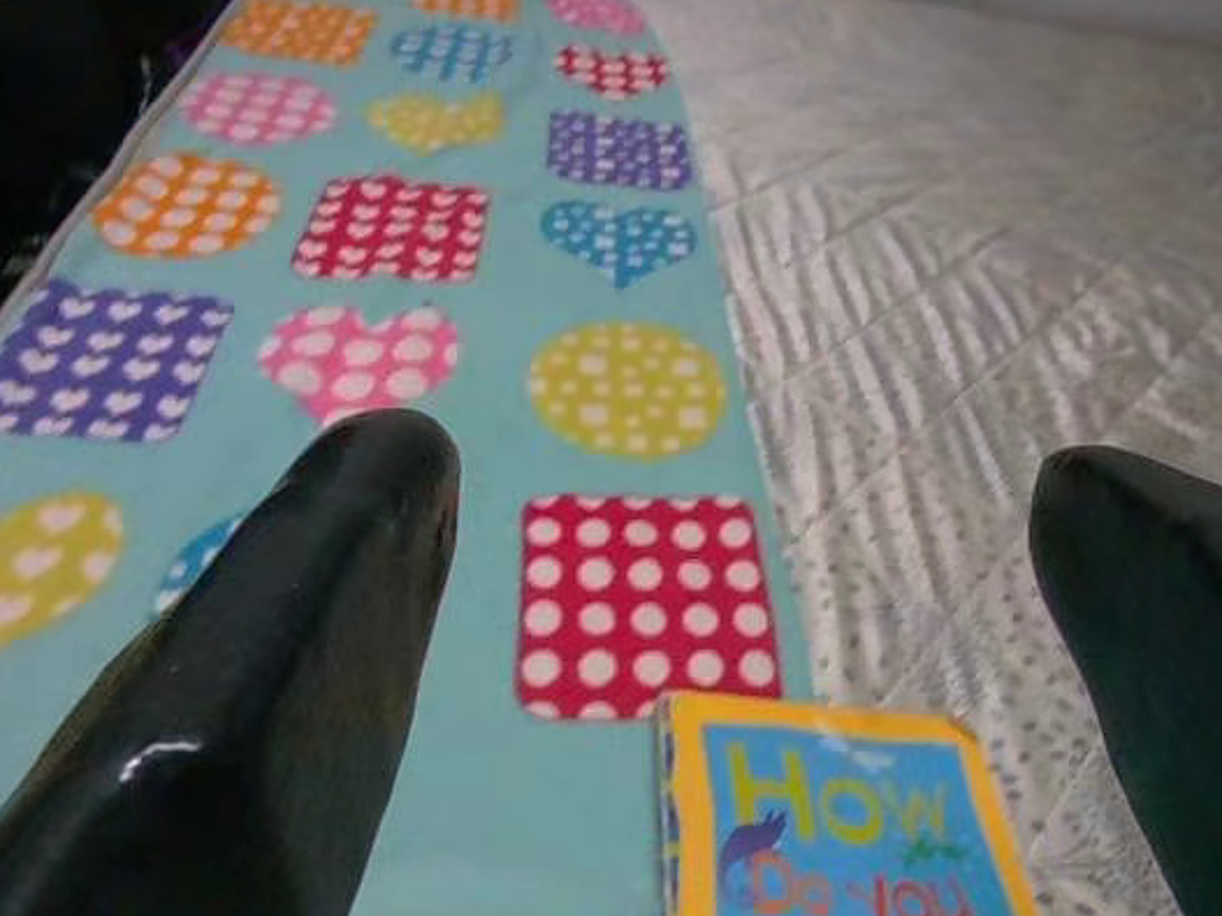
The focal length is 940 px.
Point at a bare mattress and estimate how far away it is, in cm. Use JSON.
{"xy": [1012, 242], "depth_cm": 85.7}
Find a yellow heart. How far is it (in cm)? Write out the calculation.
Location: (430, 126)
Endpoints: (376, 125), (502, 121)
Size in pixels = √((502 - 376)² + (125 - 121)²) = 126 px
Physical size ≈ 10.8 cm
Distance from the camera = focal length · physical size / size in pixels = 940 · 10.8 / 126 = 80.6 cm
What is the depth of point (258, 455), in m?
0.519
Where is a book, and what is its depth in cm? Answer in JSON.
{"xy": [835, 840], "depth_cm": 40.3}
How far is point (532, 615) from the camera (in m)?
0.473
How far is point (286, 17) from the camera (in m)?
0.915
